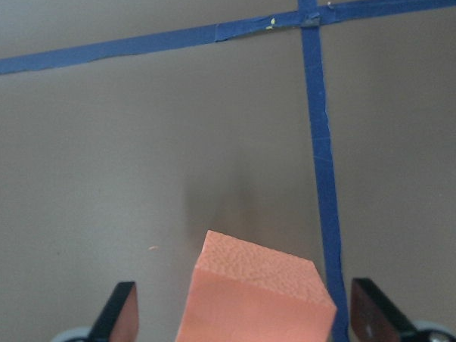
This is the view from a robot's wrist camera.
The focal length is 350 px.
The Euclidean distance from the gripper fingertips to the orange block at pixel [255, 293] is 27mm.
